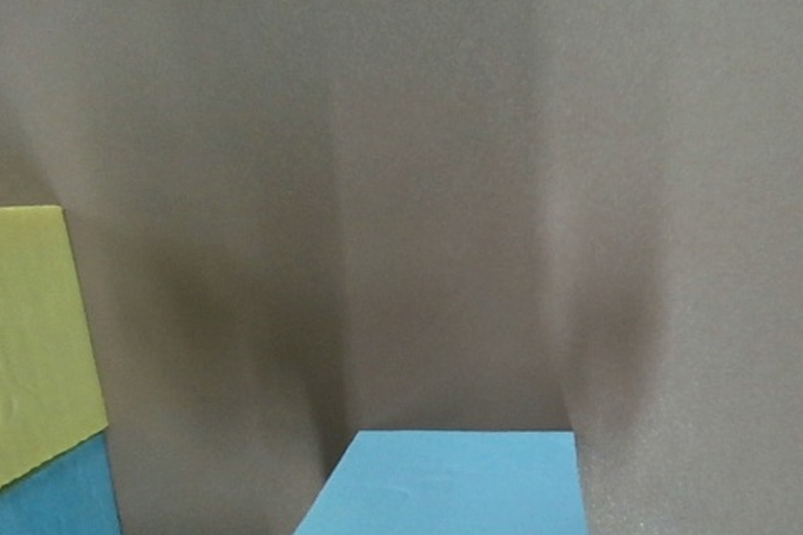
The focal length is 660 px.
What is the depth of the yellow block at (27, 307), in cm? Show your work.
Real span ≈ 6.6 cm
Endpoints: (27, 206), (27, 473)
Span in pixels = 473 - 206 = 267 px
Distance = focal length · real span / span in pixels = 660 · 6.6 / 267 = 16.3 cm
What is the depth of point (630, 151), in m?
0.160
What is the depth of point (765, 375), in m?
0.173
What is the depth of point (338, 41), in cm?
15.7
